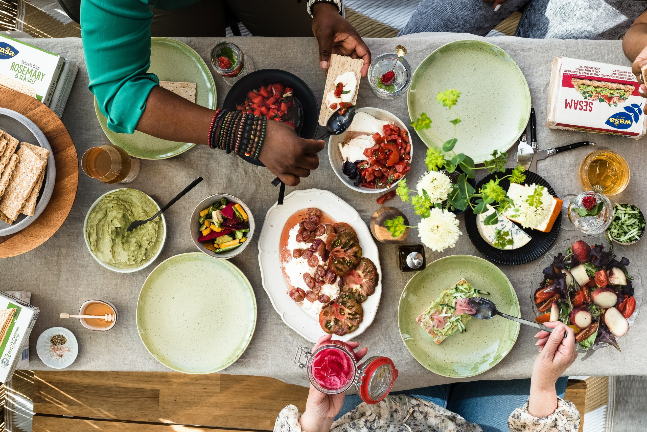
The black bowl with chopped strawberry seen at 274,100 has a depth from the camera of 94 cm.
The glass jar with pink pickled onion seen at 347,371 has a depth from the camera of 82 cm.
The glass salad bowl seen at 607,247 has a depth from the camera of 93 cm.
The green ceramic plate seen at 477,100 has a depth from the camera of 97 cm.
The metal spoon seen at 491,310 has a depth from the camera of 92 cm.
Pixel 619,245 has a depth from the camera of 95 cm.
